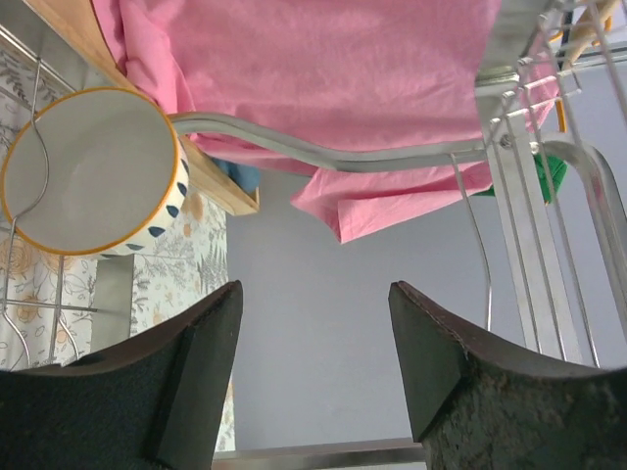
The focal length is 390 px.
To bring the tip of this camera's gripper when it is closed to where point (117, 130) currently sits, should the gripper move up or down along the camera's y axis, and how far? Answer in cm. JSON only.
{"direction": "up", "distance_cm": 8.9}

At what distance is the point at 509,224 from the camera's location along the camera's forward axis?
0.246 metres

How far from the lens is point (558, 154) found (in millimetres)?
263

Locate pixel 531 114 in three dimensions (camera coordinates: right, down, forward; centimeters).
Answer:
(14.6, -8.5, 25.8)

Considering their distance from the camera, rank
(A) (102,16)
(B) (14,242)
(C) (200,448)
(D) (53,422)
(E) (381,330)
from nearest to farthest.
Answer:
(D) (53,422), (C) (200,448), (B) (14,242), (A) (102,16), (E) (381,330)

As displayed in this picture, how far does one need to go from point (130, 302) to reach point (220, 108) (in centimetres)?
28.5

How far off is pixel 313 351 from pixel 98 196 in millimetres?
525

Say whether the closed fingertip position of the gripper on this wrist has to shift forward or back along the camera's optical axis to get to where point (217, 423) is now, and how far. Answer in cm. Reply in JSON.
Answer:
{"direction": "back", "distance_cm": 3.6}

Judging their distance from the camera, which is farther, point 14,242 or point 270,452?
point 14,242

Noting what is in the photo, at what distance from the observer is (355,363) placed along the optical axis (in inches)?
26.54

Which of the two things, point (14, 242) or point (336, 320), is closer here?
point (14, 242)

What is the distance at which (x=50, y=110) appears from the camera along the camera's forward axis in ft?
0.796

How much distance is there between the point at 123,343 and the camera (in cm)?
8.6

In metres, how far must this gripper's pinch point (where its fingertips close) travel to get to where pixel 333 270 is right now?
0.561

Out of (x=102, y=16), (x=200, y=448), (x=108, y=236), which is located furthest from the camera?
(x=102, y=16)

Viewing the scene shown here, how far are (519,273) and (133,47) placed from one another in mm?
422

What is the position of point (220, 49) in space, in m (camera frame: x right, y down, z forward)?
(-0.108, -0.214, 0.429)

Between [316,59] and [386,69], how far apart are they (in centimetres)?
7.8

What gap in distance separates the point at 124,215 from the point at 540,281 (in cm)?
24.9

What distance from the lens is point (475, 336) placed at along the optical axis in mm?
88

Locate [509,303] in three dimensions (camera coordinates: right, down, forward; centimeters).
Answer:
(32.1, 10.6, 63.4)

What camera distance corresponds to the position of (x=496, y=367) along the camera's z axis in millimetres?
63

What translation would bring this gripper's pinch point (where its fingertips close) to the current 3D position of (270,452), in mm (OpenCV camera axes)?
(-29, 118, 94)

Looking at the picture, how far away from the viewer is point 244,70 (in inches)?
17.28

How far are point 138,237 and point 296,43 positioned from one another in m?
0.306

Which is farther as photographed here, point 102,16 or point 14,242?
point 102,16

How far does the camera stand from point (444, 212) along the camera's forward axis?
0.699 meters
